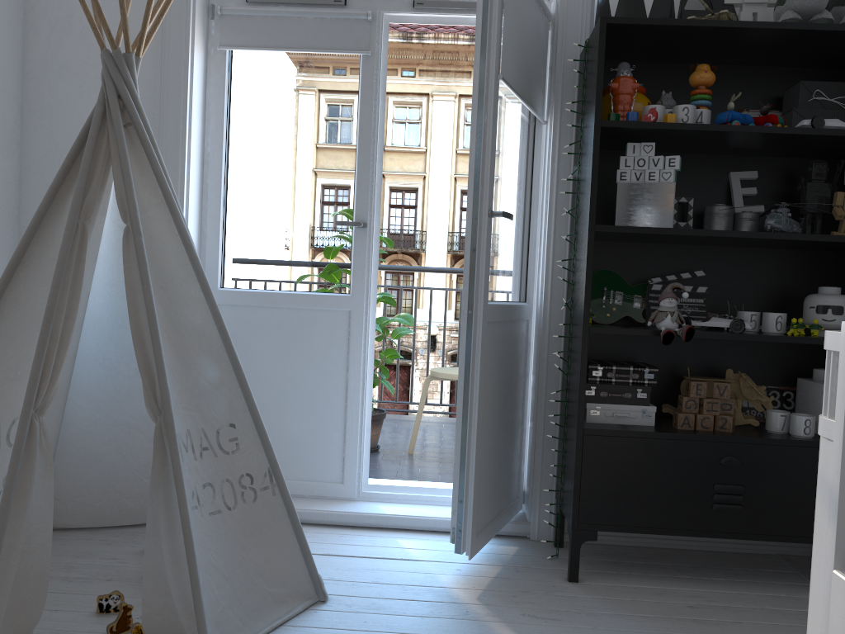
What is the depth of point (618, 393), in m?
2.326
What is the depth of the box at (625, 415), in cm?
235.8
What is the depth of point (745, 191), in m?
2.407
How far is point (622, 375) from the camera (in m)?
2.324
